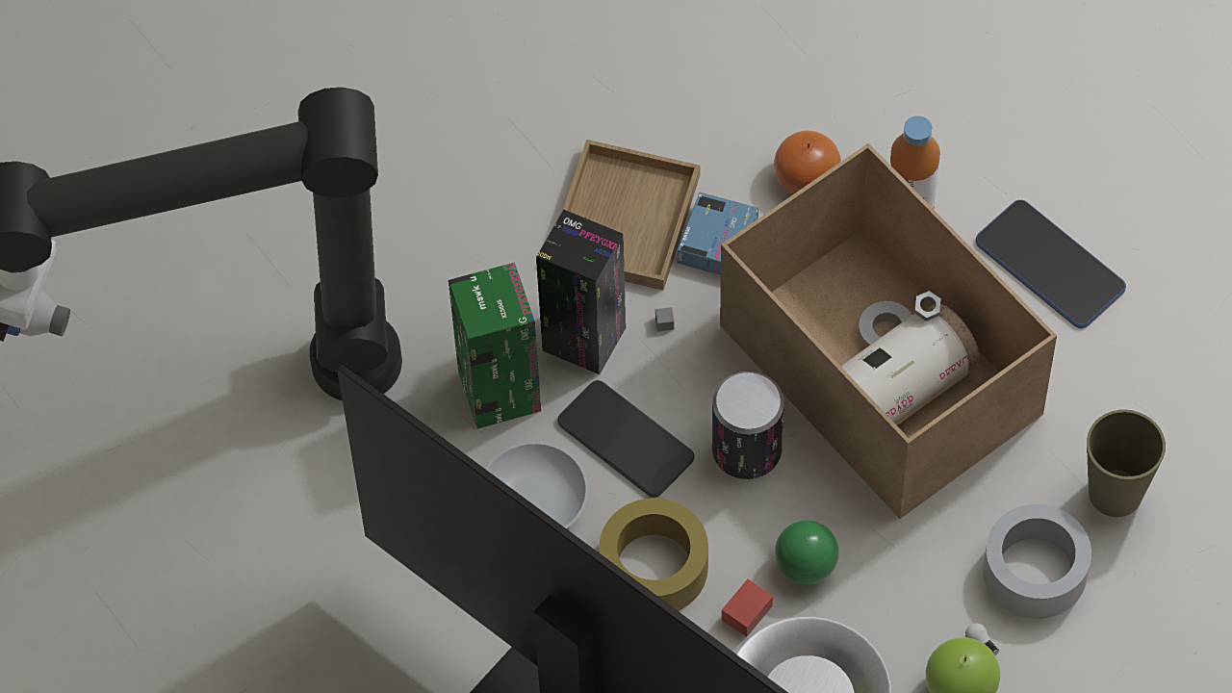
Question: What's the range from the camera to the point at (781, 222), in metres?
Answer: Close to 3.97 metres.

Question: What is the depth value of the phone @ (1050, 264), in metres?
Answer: 4.09 metres, roughly.

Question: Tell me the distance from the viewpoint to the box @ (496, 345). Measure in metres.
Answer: Roughly 3.87 metres.

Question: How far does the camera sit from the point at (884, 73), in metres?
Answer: I'd estimate 4.22 metres.

